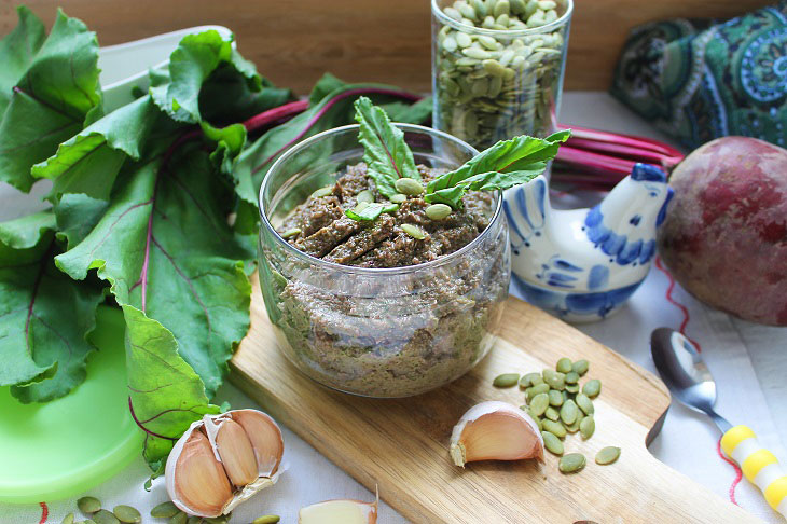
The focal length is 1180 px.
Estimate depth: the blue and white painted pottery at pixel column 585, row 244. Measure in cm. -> Depth: 53.7 centimetres.
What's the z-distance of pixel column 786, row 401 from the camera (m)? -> Roughly 0.530 metres.
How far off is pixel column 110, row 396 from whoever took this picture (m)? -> About 0.516 metres.
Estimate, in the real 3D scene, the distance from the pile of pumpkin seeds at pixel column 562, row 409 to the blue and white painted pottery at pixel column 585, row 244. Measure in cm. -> Best guess: 8.2 centimetres.
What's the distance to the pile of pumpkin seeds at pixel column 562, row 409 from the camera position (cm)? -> Roughly 49.9 centimetres from the viewpoint.
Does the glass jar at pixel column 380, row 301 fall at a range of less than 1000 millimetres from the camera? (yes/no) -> yes
